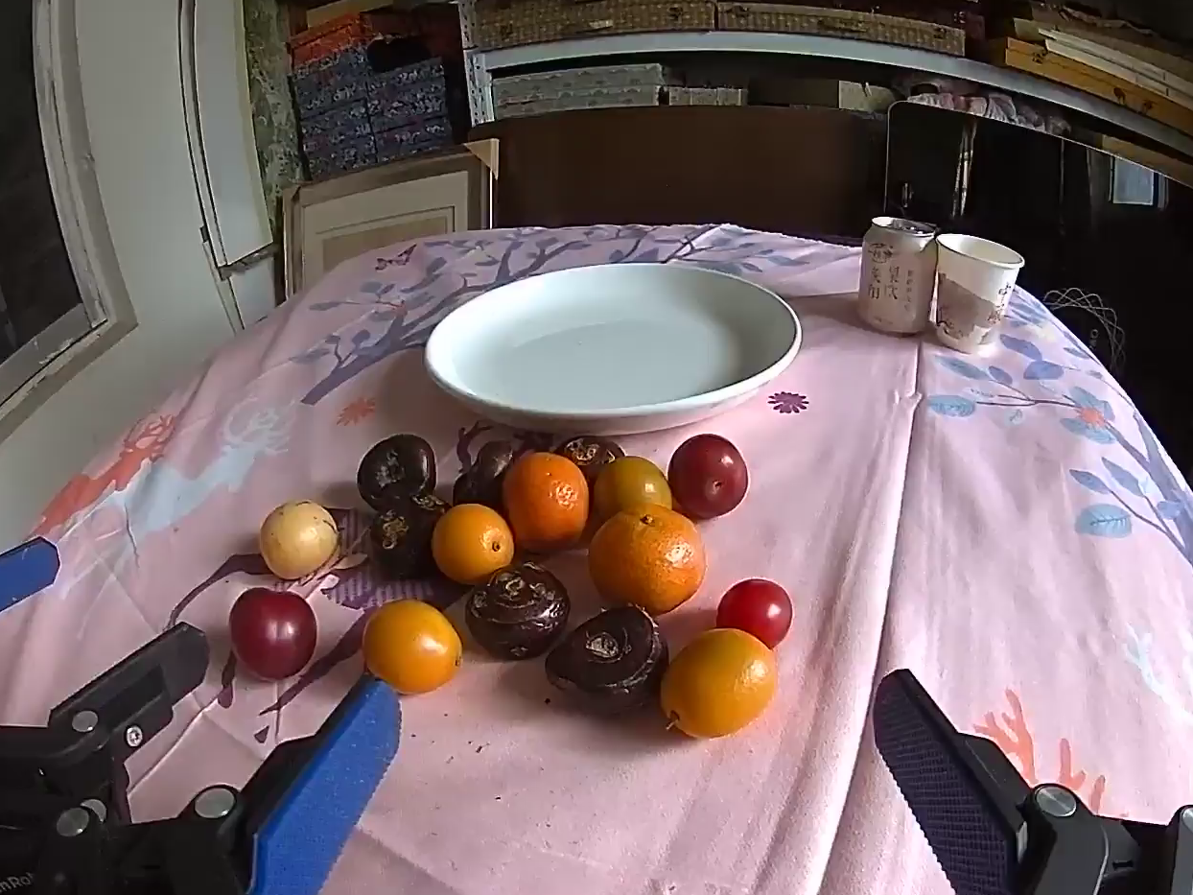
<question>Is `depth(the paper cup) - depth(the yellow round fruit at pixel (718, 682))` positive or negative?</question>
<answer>Positive</answer>
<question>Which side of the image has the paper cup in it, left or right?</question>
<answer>Right</answer>
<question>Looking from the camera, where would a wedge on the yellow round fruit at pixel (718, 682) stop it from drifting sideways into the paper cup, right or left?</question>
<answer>Right</answer>
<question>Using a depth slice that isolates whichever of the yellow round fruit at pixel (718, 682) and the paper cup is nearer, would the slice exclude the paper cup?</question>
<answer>Yes</answer>
